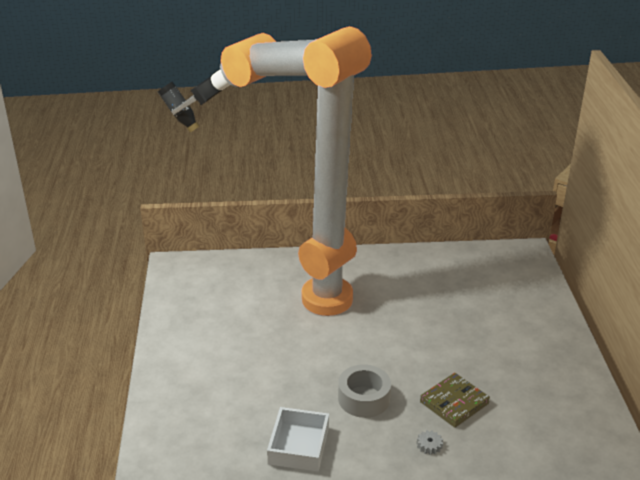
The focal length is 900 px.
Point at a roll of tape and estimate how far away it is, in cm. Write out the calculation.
Location: (364, 402)
Edges: (338, 391), (390, 391)
Size in the image = 390 − 338 = 52 px
Actual size ≈ 10.9 cm
Depth = focal length × actual size / size in the image = 900 × 10.9 / 52 = 188.7 cm
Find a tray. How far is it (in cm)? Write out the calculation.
Location: (298, 439)
Edges: (272, 435), (324, 442)
Size in the image = √((324 − 272)² + (442 − 435)²) = 52 px
Actual size ≈ 11.1 cm
Depth = focal length × actual size / size in the image = 900 × 11.1 / 52 = 192.1 cm
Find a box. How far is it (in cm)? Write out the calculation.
Location: (454, 399)
Edges: (435, 385), (474, 413)
Size in the image = √((474 − 435)² + (413 − 385)²) = 48 px
Actual size ≈ 10.3 cm
Depth = focal length × actual size / size in the image = 900 × 10.3 / 48 = 193.1 cm
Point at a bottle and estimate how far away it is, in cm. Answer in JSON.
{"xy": [175, 102], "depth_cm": 224.0}
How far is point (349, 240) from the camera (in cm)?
211.1
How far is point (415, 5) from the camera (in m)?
4.67
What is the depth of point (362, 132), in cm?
433.6
